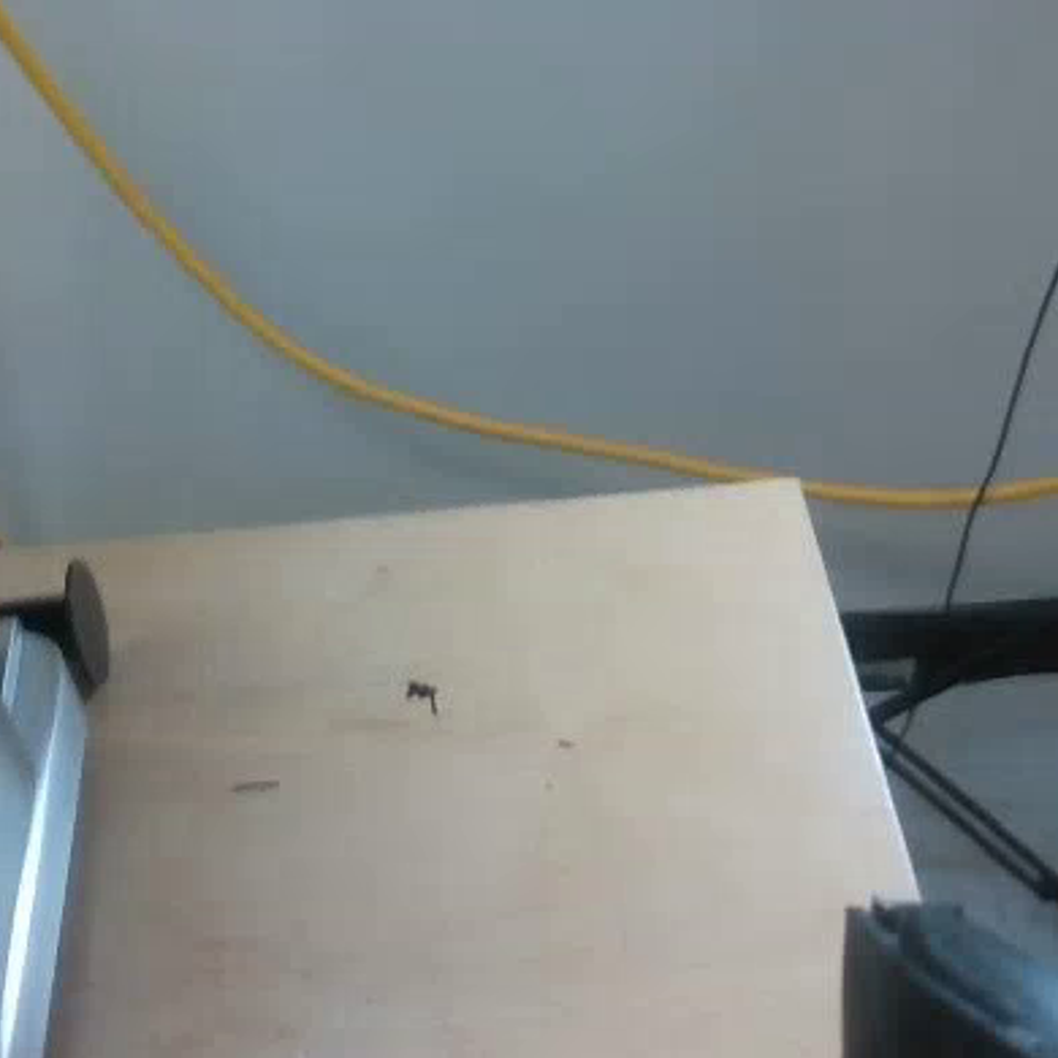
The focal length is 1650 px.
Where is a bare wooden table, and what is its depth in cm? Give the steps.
Location: (495, 896)
Opposite edges: (82, 893), (912, 893)
Size in pixels = 912 − 82 = 830 px
Actual size ≈ 28.1 cm
Depth = focal length × actual size / size in pixels = 1650 × 28.1 / 830 = 55.9 cm
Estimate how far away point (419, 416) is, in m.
1.127
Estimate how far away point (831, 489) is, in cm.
115.9
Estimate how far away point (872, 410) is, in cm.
111.3
